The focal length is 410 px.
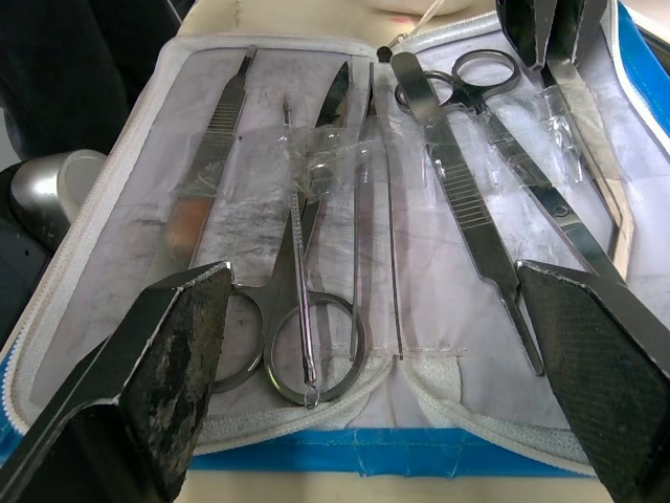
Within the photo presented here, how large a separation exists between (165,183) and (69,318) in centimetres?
4.7

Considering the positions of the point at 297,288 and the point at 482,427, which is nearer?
the point at 482,427

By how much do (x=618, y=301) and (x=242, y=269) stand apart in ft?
0.263

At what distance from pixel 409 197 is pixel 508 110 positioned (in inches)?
2.04

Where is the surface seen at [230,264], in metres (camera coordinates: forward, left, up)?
(0.105, 0.026, -0.004)

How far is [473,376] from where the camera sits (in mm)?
86

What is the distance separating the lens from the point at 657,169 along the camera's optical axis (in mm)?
112

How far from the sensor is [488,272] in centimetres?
9.7

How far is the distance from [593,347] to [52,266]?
12.8 cm

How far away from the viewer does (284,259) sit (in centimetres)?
10.6

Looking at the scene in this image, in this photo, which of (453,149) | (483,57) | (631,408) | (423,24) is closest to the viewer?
(631,408)

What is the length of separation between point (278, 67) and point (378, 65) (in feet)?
0.133

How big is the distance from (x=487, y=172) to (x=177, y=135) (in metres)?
0.101

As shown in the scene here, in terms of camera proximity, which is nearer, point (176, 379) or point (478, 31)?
point (176, 379)

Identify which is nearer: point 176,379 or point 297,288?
point 176,379

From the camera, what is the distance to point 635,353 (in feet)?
0.199

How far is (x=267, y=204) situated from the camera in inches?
4.57

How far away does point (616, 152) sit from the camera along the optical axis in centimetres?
11.7

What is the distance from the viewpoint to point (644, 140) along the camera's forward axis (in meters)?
0.118

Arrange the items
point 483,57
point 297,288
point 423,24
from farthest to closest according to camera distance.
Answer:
1. point 423,24
2. point 483,57
3. point 297,288

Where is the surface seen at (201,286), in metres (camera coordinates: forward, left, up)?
(0.084, 0.027, -0.008)

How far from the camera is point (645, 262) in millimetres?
97

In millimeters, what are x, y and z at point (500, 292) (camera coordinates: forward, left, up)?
(94, -38, -10)
